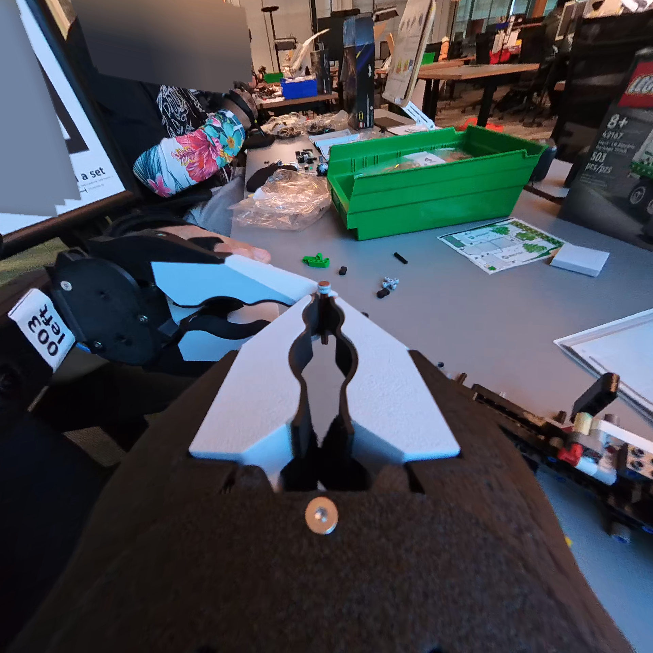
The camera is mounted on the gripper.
Q: Depth of the table @ (x=459, y=318) from the viewer?
[A] 12.0 centimetres [B] 30.7 centimetres [C] 19.2 centimetres [D] 7.5 centimetres
A: B
Q: Is the point at (x=263, y=153) more remote from the camera than the sticker sheet @ (x=501, y=244)?
[A] No [B] Yes
A: B
Q: In the actual world, the point at (x=263, y=153) is how far from the point at (x=350, y=81)?
[A] 50.7 centimetres [B] 27.9 centimetres [C] 15.4 centimetres
A: A
Q: I need to know which is nearer the camera, the white booklet @ (x=579, y=260) or the point at (x=341, y=125).
[A] the point at (x=341, y=125) [B] the white booklet @ (x=579, y=260)
A: B
